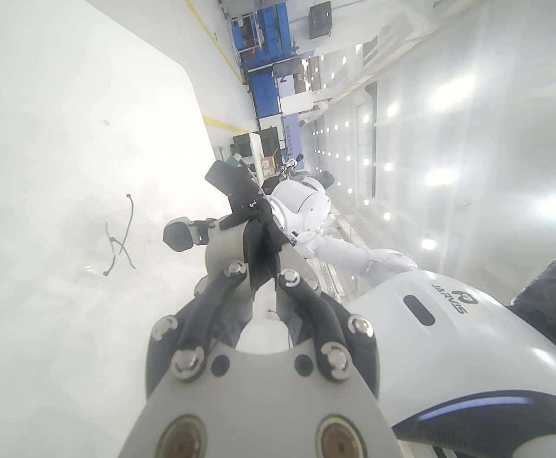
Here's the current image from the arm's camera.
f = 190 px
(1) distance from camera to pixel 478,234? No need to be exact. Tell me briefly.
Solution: Relative to the camera, pixel 478,234 sits at a depth of 3.4 meters.
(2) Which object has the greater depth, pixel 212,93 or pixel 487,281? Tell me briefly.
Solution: Of pixel 212,93 and pixel 487,281, the more remote from the camera is pixel 487,281.
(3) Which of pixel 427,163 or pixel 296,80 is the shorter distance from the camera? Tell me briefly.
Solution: Measured from the camera, the closer of pixel 427,163 and pixel 296,80 is pixel 427,163.
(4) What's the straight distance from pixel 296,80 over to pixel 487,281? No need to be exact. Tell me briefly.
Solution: Pixel 296,80 and pixel 487,281 sit about 6.6 meters from each other.
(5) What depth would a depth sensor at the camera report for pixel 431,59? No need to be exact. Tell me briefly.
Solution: The camera sees pixel 431,59 at a depth of 3.7 meters.
